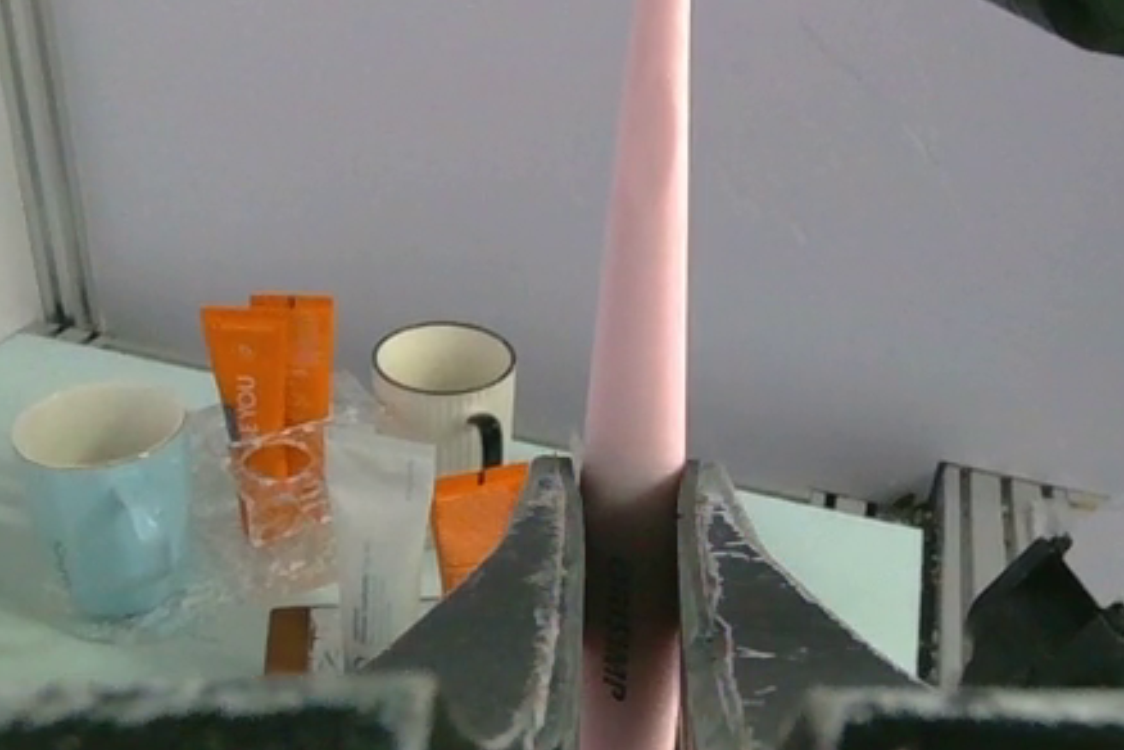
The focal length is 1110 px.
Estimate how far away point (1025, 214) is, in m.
0.730
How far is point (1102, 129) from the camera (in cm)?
69.7
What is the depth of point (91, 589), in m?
0.582
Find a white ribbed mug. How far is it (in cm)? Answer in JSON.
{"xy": [445, 360], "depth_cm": 73.4}
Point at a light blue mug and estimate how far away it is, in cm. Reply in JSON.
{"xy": [96, 437], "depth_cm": 60.3}
